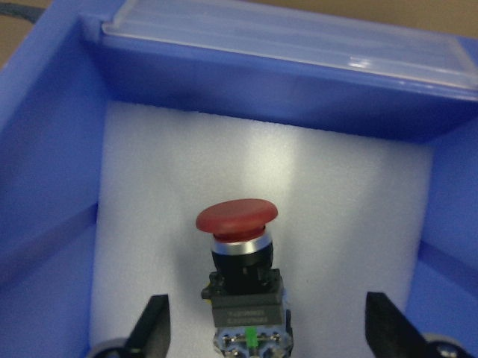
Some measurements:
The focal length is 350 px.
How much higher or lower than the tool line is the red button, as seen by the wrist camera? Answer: up 0.040 m
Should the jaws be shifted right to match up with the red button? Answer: no
